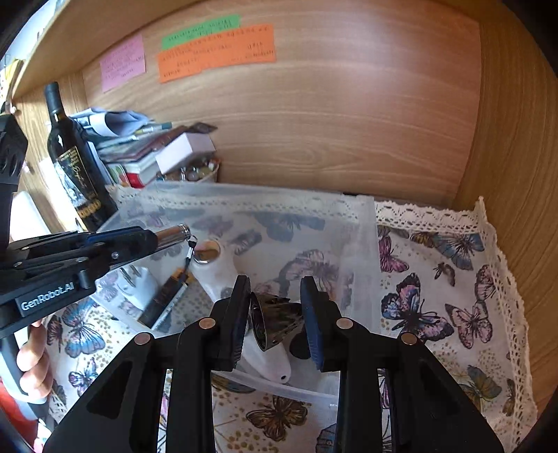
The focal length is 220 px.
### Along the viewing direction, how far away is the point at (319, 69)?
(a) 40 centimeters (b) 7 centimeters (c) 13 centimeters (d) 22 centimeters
d

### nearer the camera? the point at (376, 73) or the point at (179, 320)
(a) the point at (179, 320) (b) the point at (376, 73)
a

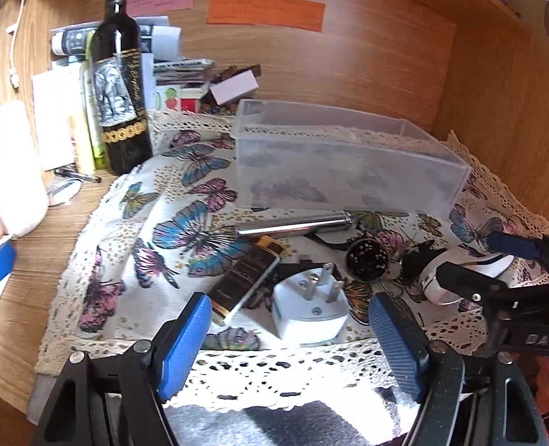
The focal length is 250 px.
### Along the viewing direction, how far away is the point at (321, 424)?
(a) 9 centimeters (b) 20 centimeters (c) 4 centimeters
a

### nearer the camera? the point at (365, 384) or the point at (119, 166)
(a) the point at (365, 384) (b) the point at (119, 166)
a

